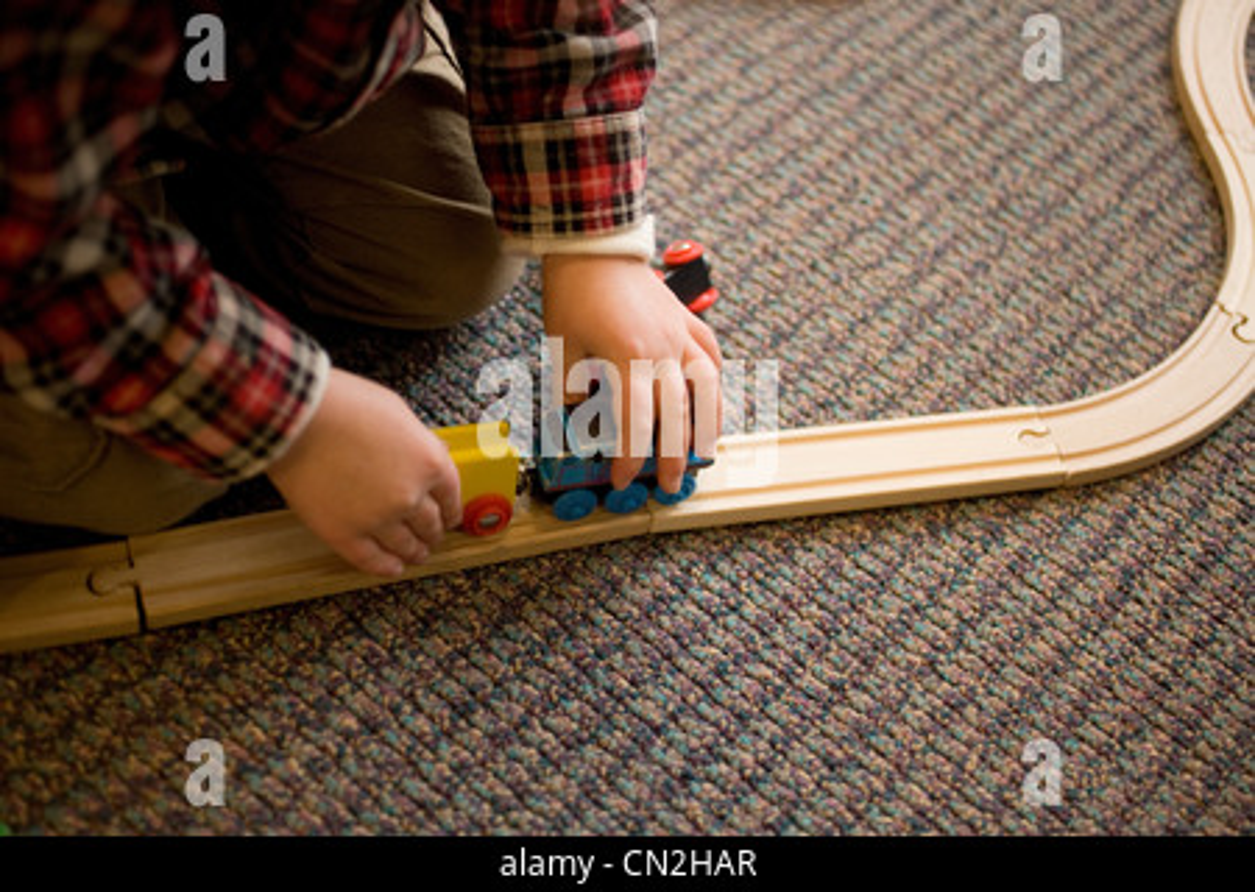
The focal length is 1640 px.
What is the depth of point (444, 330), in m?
0.852
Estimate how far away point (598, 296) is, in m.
0.724
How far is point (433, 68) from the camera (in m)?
0.789
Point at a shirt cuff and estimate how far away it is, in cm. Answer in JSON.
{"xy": [589, 243], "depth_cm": 72.7}
